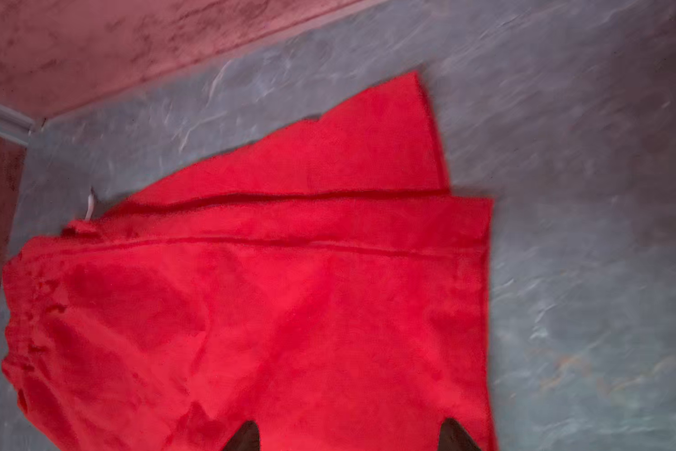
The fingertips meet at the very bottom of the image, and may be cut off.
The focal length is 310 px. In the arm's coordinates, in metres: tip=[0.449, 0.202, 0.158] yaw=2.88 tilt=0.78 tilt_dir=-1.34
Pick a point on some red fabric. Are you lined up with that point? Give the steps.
Red fabric: pixel (273, 291)
Where the gripper would land if it went straight down: (423, 379)
Gap right in the image ≈ -0.122 m
Gap up in the image ≈ 0.065 m
Image right, in the arm's axes = (cos(yaw), sin(yaw)) = (cos(2.88), sin(2.88)) = (-0.966, 0.259)
Image up, in the arm's axes = (-sin(yaw), cos(yaw)) = (-0.259, -0.966)
Move = gap right × image right + gap up × image up = -0.122 × (-0.966, 0.259) + 0.065 × (-0.259, -0.966) = (0.101, -0.094) m
New position = tip + move = (0.449, 0.202) + (0.101, -0.094) = (0.550, 0.108) m
Length of the move = √(0.101² + (-0.094)²) = 0.138 m
Lined up (within 0.02 m)? 0.138 ≥ 0.02, so no
